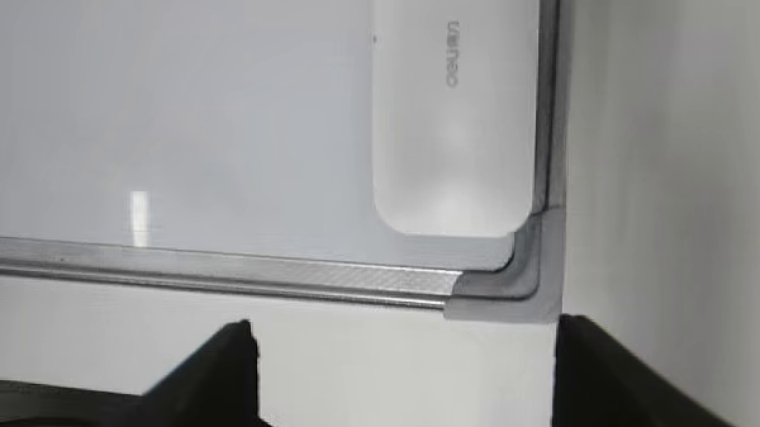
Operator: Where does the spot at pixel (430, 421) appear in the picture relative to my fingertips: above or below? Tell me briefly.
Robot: The spot at pixel (430, 421) appears below the fingertips in the picture.
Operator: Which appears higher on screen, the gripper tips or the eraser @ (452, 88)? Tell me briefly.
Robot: The eraser @ (452, 88) is higher in the picture.
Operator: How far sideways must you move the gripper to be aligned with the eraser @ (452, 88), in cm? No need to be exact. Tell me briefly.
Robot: The left/right gap between the gripper fingers and the eraser @ (452, 88) measures 2 cm right.
